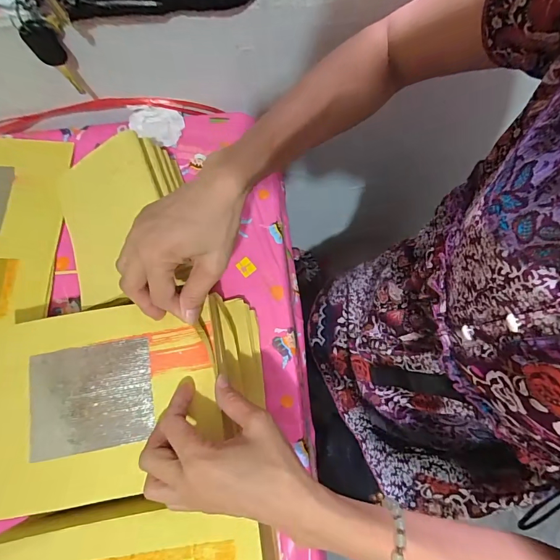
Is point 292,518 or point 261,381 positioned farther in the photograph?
point 261,381

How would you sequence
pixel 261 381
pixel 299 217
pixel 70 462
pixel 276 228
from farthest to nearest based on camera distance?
pixel 299 217 > pixel 276 228 > pixel 261 381 > pixel 70 462

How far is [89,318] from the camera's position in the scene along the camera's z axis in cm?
34.3

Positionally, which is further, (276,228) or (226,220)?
(276,228)

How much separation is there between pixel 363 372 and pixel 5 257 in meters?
0.477

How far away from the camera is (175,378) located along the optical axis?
1.080ft

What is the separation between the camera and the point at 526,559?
0.254 meters

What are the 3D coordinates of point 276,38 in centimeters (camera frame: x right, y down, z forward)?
(-0.4, -26.9, 40.3)

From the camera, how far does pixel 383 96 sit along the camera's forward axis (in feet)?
1.145

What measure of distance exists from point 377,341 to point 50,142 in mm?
498

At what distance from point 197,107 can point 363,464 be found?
0.560 metres

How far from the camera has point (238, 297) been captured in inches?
16.20

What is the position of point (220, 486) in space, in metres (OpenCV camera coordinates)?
(-0.042, 0.146, 0.256)

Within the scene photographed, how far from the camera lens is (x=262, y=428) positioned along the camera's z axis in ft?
0.899

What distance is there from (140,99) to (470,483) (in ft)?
2.038

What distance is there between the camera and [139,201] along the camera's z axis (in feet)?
1.239

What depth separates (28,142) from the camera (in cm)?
47.3

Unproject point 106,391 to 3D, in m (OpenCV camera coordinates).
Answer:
(-0.154, 0.099, 0.326)

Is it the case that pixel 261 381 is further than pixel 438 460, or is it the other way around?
pixel 438 460

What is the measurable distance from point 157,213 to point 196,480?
19.8cm

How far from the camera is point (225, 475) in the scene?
0.254 metres

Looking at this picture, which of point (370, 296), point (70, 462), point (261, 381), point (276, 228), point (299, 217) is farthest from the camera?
point (299, 217)

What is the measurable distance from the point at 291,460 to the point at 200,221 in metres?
0.191
